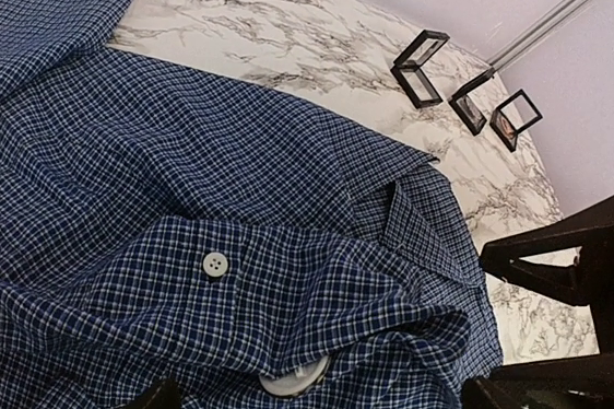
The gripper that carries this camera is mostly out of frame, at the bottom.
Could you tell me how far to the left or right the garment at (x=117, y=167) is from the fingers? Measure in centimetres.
Looks like 13.5 centimeters left.
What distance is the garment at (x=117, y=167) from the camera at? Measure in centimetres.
Its depth is about 22.1 centimeters.
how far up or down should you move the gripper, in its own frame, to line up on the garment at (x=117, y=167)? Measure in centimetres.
Offset is 2.1 centimeters up.
